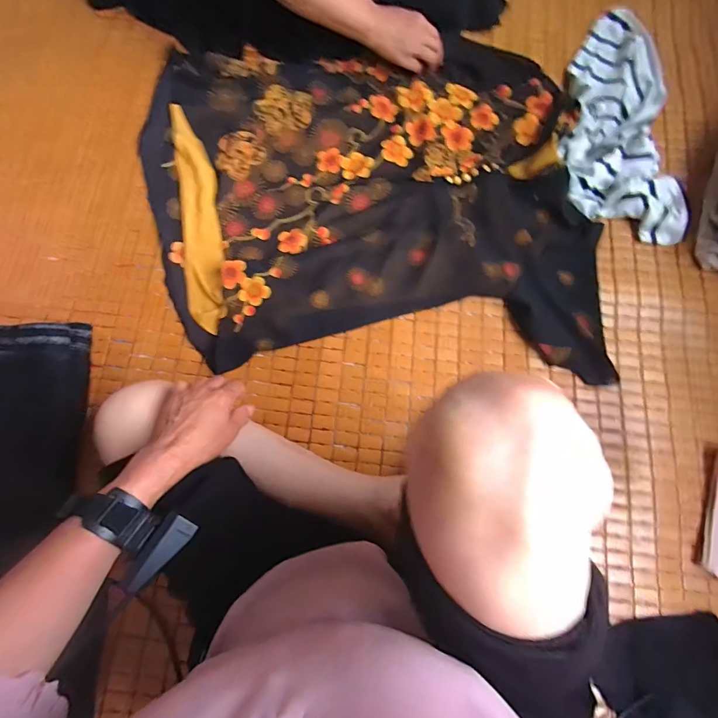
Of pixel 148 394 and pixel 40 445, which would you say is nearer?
pixel 148 394

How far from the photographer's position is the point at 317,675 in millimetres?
226

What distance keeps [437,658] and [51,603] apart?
0.275 m

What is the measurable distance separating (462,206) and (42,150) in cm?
71.0

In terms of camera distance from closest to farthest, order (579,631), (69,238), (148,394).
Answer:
(579,631), (148,394), (69,238)

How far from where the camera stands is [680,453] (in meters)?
0.585

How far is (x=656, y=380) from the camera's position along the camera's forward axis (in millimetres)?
612

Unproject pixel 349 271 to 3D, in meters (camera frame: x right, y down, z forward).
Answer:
(-0.014, -0.135, 0.612)

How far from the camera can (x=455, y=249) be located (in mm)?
626

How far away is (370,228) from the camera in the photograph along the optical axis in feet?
2.128

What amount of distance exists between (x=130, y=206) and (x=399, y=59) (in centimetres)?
51.4

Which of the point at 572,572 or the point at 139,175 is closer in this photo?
the point at 572,572

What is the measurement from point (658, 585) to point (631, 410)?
238 millimetres

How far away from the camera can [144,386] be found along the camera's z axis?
459 millimetres

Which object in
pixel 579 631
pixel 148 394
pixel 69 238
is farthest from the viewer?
pixel 69 238

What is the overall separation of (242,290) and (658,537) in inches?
27.24

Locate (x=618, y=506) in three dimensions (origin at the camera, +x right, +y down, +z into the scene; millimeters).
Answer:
(369, 210, 568)

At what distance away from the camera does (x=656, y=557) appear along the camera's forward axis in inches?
21.46

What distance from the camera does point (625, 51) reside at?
0.729 meters

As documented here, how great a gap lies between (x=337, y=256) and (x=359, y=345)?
149mm

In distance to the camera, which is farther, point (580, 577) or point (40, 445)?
point (40, 445)

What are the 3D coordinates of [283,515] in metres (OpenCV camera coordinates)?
(-0.089, 0.184, 0.470)

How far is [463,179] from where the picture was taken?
67.5 cm
